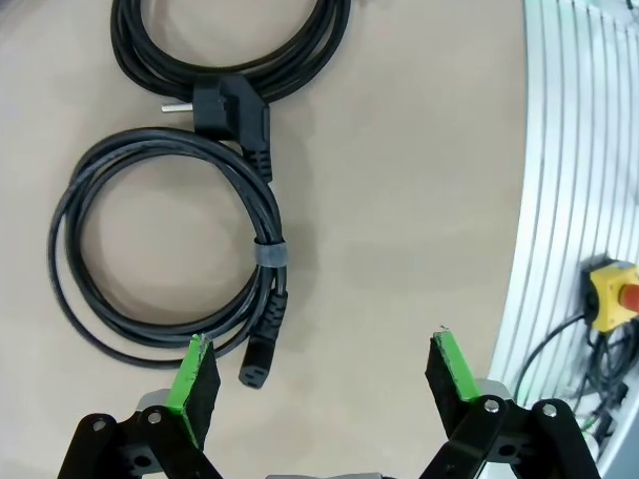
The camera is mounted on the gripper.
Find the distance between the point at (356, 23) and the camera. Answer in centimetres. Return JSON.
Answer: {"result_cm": 20.9}
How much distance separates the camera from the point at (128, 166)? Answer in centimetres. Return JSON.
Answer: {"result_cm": 21.2}
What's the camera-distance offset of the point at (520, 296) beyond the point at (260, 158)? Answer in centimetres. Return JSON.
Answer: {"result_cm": 24.1}
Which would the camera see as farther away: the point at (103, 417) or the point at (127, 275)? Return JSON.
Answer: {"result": "point at (127, 275)"}
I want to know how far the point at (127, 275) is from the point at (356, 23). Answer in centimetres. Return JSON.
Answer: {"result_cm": 21.6}
